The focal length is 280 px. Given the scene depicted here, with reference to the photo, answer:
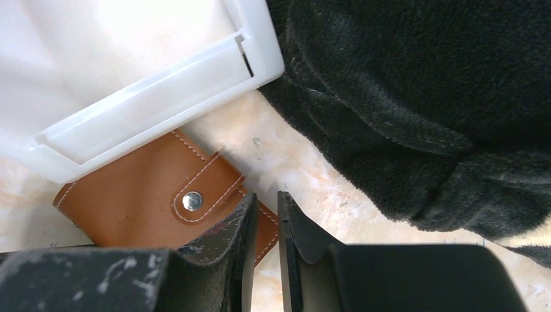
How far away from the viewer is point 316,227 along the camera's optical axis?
0.095 metres

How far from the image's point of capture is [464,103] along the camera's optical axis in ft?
0.291

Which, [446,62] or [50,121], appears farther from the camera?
[50,121]

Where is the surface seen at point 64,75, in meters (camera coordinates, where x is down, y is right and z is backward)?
(-0.047, -0.121, -0.158)

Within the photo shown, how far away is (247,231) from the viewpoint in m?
0.091

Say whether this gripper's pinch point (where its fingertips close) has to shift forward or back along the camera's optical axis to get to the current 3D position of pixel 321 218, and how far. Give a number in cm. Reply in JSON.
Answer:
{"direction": "forward", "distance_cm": 1.9}

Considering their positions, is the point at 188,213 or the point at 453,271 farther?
the point at 188,213

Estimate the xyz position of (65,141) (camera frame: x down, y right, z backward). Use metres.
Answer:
(-0.007, -0.090, -0.119)

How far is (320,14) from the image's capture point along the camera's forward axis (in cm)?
10.3

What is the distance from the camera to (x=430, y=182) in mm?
108

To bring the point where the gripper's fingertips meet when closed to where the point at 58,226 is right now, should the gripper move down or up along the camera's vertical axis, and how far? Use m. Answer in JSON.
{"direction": "down", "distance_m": 0.020}

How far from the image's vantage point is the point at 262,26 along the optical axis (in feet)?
0.371

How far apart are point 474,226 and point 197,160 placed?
138mm

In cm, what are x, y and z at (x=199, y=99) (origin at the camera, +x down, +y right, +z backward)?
(-2.7, -3.5, -12.9)

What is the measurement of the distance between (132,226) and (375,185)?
4.86 inches

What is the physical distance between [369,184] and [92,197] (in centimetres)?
14.0

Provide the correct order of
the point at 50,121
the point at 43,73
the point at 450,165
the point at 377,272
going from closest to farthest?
1. the point at 377,272
2. the point at 450,165
3. the point at 50,121
4. the point at 43,73

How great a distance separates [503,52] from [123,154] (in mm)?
148

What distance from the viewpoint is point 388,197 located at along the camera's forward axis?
11.7 centimetres

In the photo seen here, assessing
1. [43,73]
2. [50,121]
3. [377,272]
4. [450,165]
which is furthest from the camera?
[43,73]

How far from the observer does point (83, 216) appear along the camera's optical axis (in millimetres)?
146

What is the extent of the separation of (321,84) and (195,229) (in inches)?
3.83

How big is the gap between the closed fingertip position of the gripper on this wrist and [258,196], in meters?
0.018

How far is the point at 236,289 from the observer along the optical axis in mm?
64

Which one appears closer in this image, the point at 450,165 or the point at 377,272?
the point at 377,272

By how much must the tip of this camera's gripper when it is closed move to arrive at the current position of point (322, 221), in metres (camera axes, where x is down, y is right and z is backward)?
(0.018, 0.032, -0.019)
